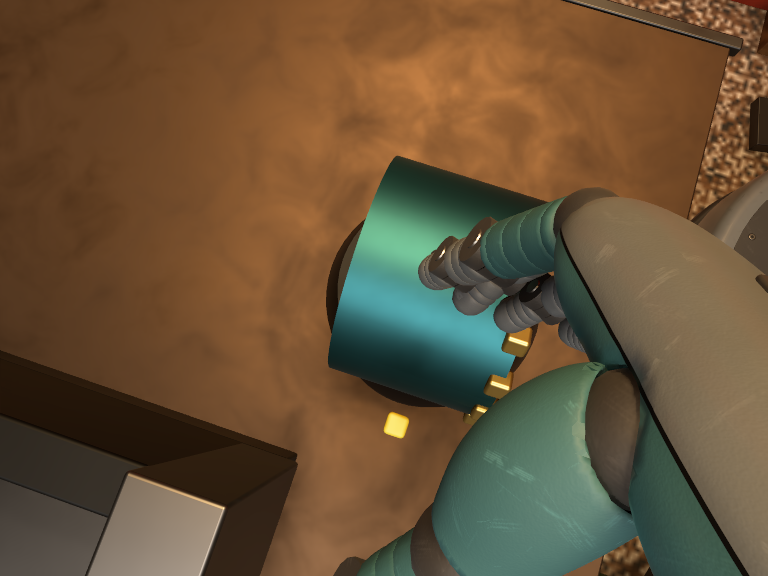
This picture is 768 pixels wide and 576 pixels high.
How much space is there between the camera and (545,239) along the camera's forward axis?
0.15m

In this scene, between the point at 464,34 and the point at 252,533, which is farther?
the point at 464,34

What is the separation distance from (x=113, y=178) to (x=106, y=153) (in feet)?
0.08

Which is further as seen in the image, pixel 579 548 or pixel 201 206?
pixel 201 206

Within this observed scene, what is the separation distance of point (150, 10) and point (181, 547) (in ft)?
1.58

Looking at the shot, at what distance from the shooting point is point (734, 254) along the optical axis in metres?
0.11

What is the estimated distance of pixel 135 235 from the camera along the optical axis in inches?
19.89

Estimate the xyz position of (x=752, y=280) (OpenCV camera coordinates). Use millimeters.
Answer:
(60, -1, 101)

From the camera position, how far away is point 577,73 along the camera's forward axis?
1.739 feet

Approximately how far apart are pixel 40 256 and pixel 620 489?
52.0cm

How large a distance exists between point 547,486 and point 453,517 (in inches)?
0.88

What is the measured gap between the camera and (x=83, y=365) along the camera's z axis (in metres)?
0.48

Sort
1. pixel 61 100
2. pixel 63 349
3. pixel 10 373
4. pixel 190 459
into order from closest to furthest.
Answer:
pixel 190 459 < pixel 10 373 < pixel 63 349 < pixel 61 100

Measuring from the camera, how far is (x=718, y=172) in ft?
3.13

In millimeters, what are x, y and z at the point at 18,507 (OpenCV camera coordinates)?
(-247, 148, 418)

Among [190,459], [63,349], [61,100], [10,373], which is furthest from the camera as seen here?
[61,100]

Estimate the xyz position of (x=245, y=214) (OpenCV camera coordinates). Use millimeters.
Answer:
(-114, -60, 508)

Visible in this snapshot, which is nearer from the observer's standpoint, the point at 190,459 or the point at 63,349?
the point at 190,459

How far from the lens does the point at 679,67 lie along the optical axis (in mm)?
531

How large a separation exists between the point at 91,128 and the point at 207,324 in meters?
0.20

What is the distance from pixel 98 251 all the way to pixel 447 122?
1.008ft

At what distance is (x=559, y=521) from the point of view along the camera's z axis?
9.6cm

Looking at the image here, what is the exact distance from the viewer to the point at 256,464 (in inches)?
13.93
